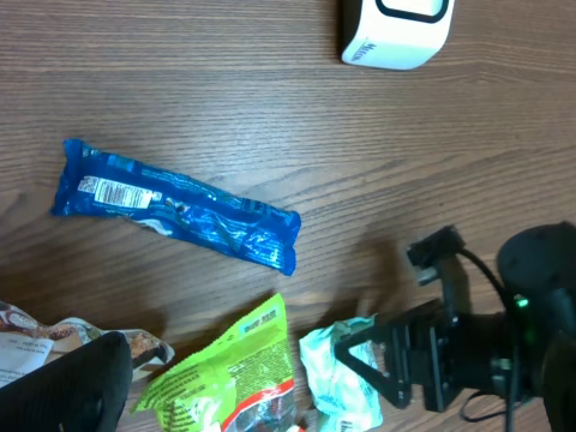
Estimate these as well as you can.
the blue packet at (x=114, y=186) lateral position vs fingertips (millimeters; positive means right): -159
gripper advance to level with the blue packet (millimeters): 195
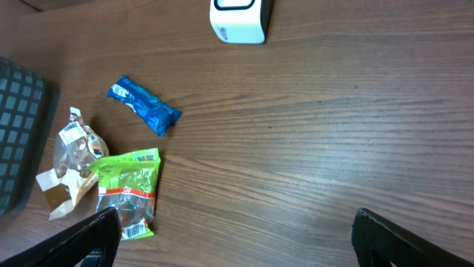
the blue packet lateral position vs fingertips (millimeters; count right as positive): -137
gripper advance to level with the blue packet (millimeters): 334
